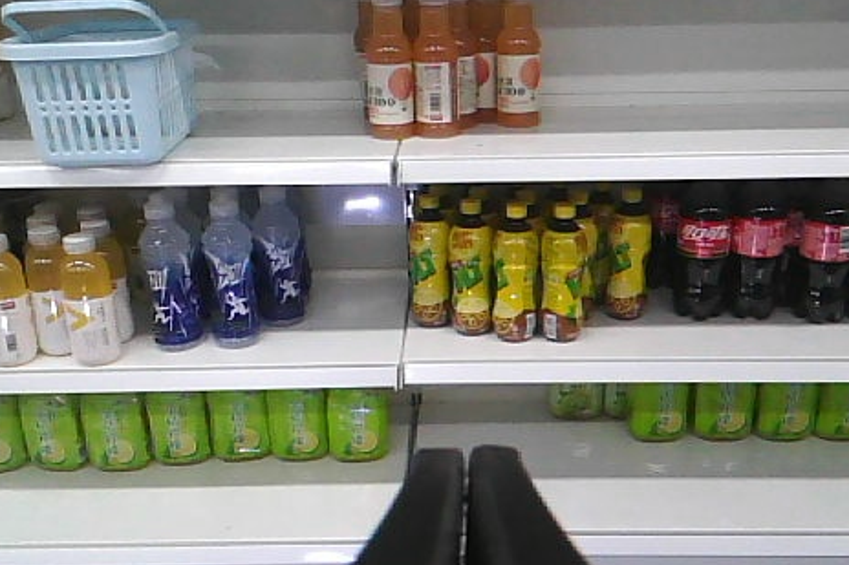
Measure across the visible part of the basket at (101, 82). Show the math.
Real size ~ 23.1 cm
Endpoints: (19, 82), (193, 82)
Apparent size = 193 - 19 = 174 px
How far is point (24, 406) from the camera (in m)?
1.447
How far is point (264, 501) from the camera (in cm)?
141.2
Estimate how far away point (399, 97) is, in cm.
124.9
